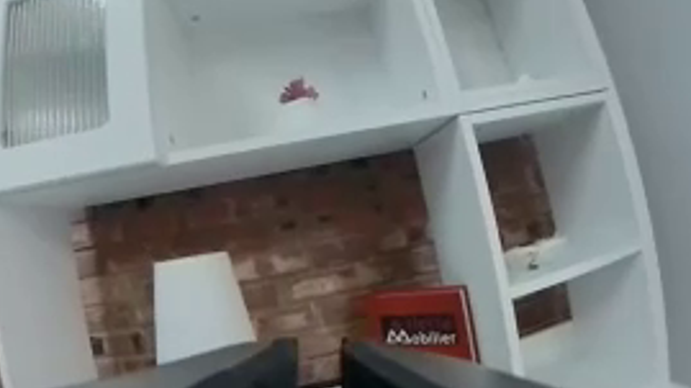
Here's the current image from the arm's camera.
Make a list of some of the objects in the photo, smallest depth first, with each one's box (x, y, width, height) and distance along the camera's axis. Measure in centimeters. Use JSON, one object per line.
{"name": "white lampshade", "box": [154, 252, 100, 113], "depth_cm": 50.5}
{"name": "red book", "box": [365, 285, 113, 77], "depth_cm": 59.9}

